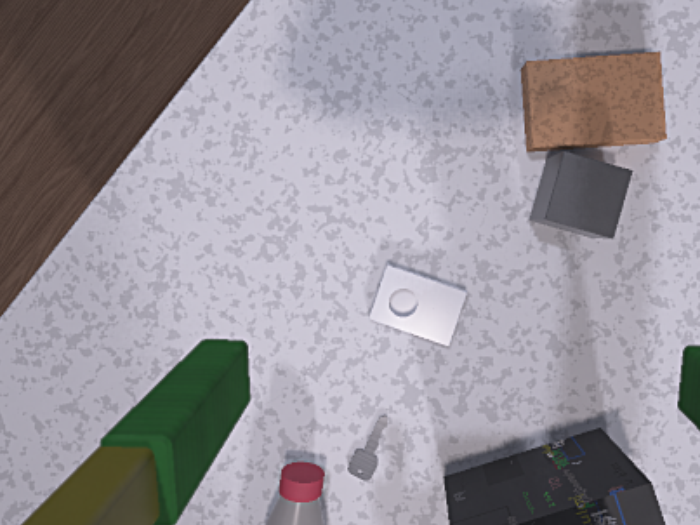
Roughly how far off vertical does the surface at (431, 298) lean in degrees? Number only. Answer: 90
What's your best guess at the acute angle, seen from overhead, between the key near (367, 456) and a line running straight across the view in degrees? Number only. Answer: 65
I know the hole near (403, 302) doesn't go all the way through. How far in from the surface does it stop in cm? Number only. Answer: 1
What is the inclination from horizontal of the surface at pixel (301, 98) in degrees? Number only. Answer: 0
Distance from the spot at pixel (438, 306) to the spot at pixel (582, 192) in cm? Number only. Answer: 13
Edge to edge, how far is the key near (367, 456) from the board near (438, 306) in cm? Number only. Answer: 6
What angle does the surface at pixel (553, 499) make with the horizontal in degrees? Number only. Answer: 90
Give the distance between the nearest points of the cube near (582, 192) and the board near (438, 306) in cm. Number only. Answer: 7
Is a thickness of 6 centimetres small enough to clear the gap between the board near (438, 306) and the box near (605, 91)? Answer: Yes
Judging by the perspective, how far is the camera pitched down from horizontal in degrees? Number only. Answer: 82
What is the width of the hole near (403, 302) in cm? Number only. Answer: 2
